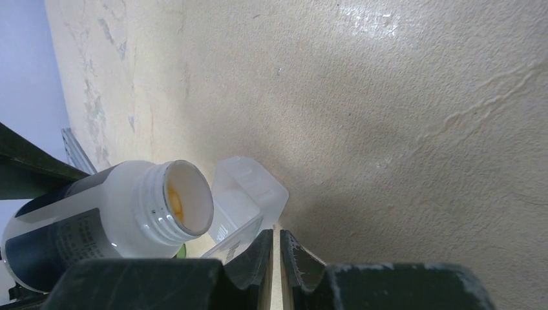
How much distance separates the camera from point 417,234, in cm? Just the number.
10.4

Of point 103,250 and point 273,137, is the latter farther from the camera?
yes

Please report the distance between the lens and point 445,127. Use cm. Just the number.
8.9

If I'm looking through this camera, how far away is point 395,35, in cm? Just the number.
9.2

Work out how far point 331,39 is from the camera's viewpoint. Use cm. Just the number.
10.9

Depth of point 245,253 from the viewer, in cm? Just the number.
9.8

Distance from point 417,234 to point 331,39, in cm? Just the number.
8.1

